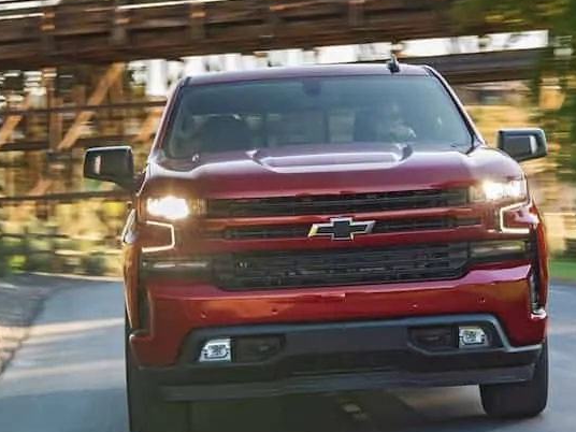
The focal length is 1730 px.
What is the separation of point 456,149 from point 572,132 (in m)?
21.7

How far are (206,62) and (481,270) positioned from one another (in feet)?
97.8

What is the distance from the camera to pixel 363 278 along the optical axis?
25.7 ft

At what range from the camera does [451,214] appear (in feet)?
26.0

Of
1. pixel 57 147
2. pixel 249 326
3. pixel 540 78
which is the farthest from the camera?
pixel 57 147

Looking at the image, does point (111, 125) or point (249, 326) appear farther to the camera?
point (111, 125)

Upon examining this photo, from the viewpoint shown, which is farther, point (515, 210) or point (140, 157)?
point (140, 157)

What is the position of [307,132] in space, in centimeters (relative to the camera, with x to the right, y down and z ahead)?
(11, -44, 918)

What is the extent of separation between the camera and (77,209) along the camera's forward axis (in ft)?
137

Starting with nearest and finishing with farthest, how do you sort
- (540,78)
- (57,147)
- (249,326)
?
(249,326)
(540,78)
(57,147)

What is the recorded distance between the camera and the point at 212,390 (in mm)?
7943

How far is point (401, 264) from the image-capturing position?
7.88 m

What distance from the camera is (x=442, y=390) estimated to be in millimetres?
10032

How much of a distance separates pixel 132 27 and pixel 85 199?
6426 mm

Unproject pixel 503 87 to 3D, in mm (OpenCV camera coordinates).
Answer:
(5901, -3518, 47206)

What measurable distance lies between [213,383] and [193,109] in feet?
6.83

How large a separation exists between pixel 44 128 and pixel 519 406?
33.6 metres

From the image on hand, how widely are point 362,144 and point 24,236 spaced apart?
95.0ft

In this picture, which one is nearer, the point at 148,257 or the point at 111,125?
the point at 148,257

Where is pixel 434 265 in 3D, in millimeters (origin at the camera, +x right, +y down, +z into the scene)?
(673, 229, 7919)

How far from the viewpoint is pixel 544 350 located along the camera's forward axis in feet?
27.6

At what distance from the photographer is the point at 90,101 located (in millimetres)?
40780

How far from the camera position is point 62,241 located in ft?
129
